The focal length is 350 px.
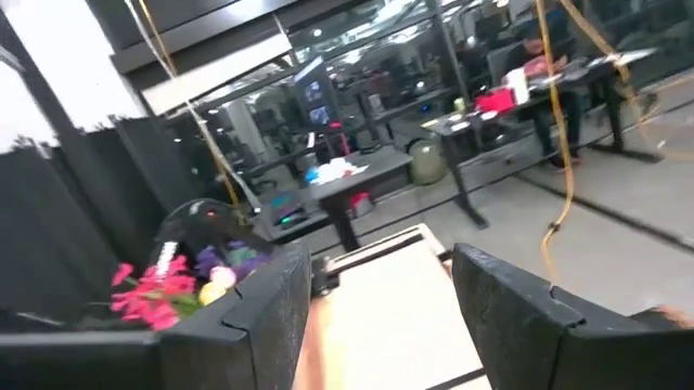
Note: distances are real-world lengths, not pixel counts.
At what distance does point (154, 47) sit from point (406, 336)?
350.5 centimetres

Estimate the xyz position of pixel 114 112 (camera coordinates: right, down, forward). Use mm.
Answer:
(-1960, -676, 2818)

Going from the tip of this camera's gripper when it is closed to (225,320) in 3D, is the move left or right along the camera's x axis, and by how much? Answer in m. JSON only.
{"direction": "left", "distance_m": 0.033}

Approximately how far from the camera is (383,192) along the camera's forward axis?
12.700ft

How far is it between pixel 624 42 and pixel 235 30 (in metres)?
3.936

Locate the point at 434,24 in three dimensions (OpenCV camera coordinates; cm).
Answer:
(78.6, -171.3, 349.3)

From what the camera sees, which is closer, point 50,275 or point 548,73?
point 50,275

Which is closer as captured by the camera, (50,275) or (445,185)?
(50,275)

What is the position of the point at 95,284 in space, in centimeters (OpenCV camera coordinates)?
(-175.3, 60.2, 234.0)

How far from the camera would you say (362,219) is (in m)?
3.466

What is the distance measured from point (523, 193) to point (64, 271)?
3.288m

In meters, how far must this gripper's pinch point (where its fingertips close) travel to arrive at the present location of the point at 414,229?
1.035

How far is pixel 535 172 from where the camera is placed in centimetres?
307.4

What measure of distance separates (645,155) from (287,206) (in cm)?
272.1

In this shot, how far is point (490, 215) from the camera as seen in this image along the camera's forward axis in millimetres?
2698

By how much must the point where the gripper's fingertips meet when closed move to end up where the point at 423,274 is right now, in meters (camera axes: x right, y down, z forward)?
(0.112, 0.125, 0.527)

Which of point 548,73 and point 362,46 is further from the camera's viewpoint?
point 362,46

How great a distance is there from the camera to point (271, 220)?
156.0cm

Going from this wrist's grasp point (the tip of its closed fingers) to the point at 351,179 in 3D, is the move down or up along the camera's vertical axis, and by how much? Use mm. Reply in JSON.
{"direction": "up", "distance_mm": 84}

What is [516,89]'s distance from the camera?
2.382 m

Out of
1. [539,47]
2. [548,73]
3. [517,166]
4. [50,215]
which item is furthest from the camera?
[517,166]

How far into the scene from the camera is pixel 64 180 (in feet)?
7.704

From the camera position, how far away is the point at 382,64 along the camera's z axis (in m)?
3.567

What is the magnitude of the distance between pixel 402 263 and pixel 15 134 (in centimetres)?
273.3

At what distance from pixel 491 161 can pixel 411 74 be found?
123.7 cm

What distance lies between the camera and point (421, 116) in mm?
3740

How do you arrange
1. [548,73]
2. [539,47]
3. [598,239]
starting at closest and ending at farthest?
[598,239], [548,73], [539,47]
